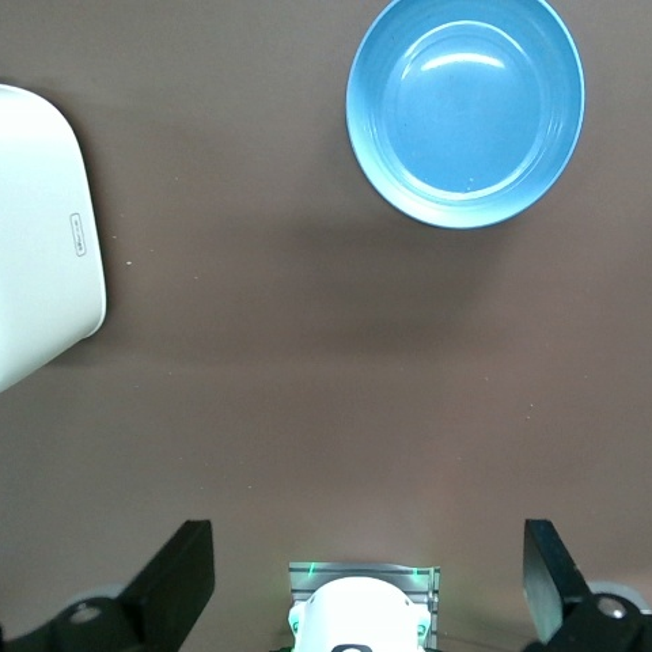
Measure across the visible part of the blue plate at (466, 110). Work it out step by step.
True size ≈ 19.8 cm
Opposite edges: (345, 114), (583, 114)
Size in pixels = 583 - 345 = 238 px
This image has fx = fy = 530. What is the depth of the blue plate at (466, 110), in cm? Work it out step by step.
Distance from the camera = focal length * true size / size in pixels = 530 * 19.8 / 238 = 44.1 cm
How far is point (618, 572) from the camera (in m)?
0.676
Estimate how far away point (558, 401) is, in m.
0.577
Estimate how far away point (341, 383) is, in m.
0.569
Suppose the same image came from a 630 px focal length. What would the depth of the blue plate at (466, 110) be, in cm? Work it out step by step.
Distance from the camera = focal length * true size / size in pixels = 630 * 19.8 / 238 = 52.4 cm
